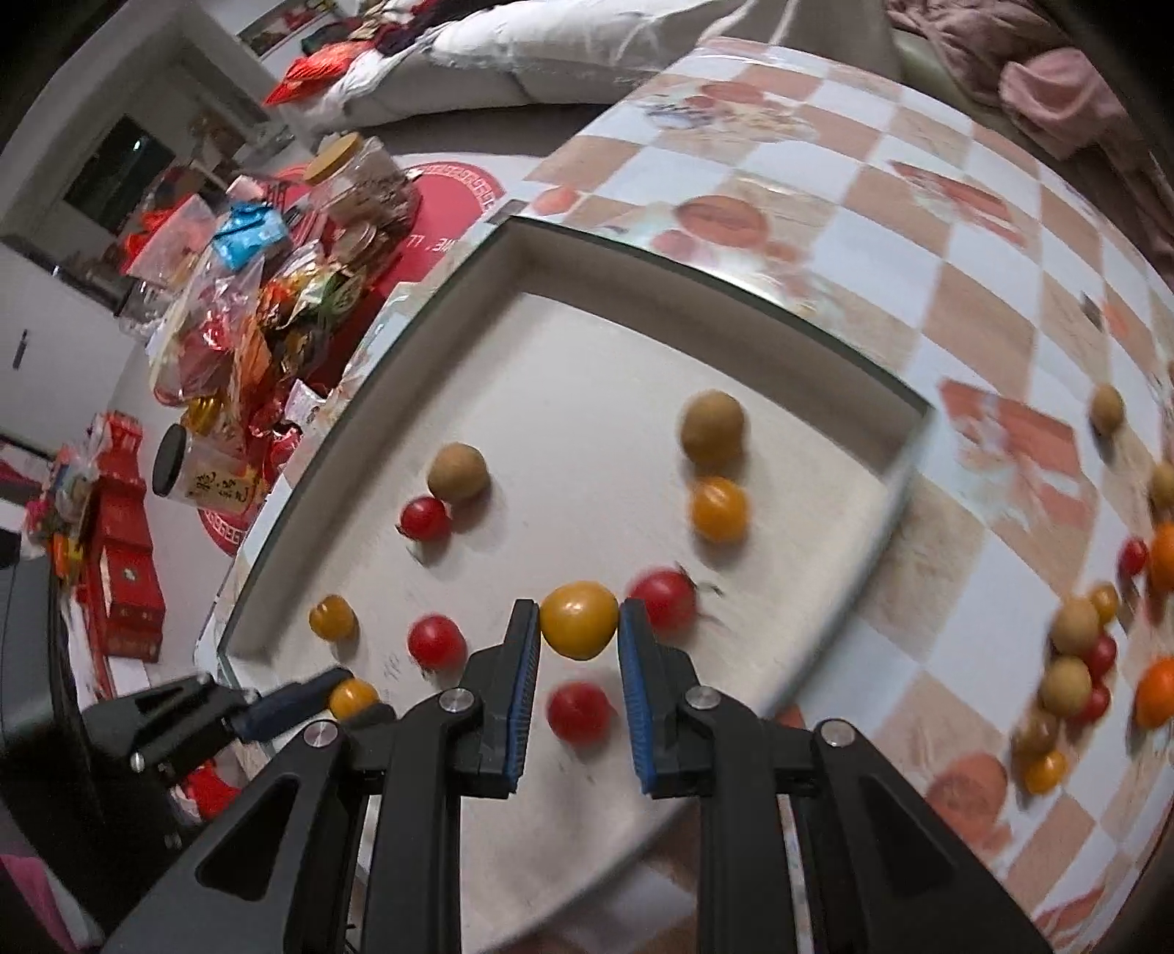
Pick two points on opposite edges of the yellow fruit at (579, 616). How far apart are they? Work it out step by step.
Real size ≈ 2.1 cm
Edge pixels: (579, 580), (579, 660)
Size in pixels = 660 - 580 = 80 px
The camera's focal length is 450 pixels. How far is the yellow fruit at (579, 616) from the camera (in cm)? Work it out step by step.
Distance = focal length * real size / size in pixels = 450 * 2.1 / 80 = 11.8 cm
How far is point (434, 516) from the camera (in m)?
0.18
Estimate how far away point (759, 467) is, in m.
0.16
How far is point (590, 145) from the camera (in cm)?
24.0
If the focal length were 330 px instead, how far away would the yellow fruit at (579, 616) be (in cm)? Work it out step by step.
Distance = focal length * real size / size in pixels = 330 * 2.1 / 80 = 8.7 cm
